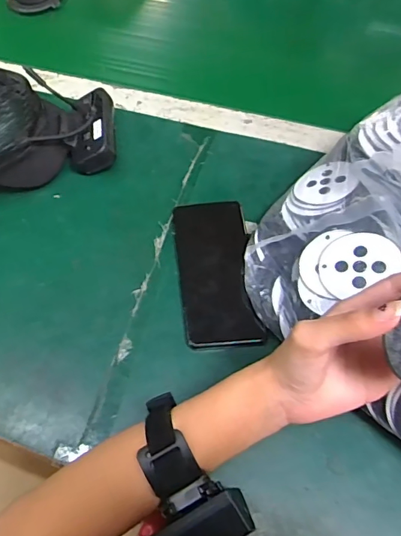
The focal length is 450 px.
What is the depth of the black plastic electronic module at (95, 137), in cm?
52.3
